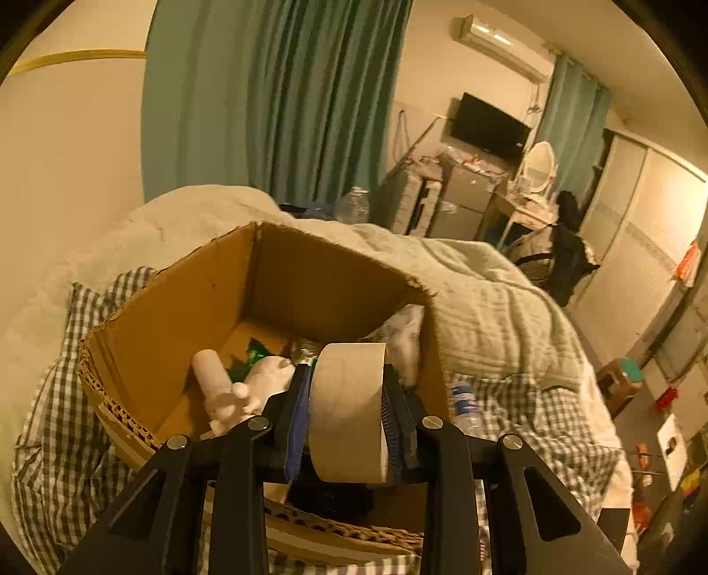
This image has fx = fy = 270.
Which is the far one, the surface at x=543, y=359 or the bottle @ x=464, y=398?

the surface at x=543, y=359

how far apart the bottle @ x=464, y=398 and the cardboard box @ x=212, y=318
I need it in centimetres.

about 36.4 cm

Say how far the surface at x=246, y=392 is from the surface at x=238, y=194. I need it in centimetres.

about 65.3 cm

Depth reading at the cardboard box @ x=212, y=318? I need it in centimetres.

about 29.0 cm

I need to know which of the surface at x=246, y=392 and the surface at x=532, y=145 is farther from the camera.

the surface at x=532, y=145

From the camera's viewpoint, is the surface at x=497, y=488 closer in than the surface at x=350, y=363? Answer yes or no.

yes

